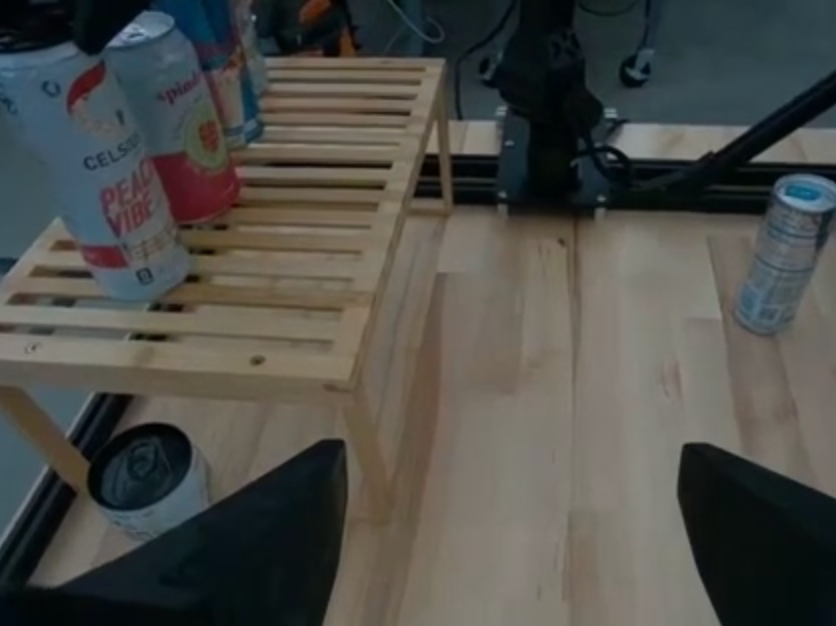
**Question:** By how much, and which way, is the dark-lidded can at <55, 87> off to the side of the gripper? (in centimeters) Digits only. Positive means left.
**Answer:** 20.8

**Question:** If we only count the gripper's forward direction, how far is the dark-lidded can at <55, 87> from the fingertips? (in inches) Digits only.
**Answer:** 9.2

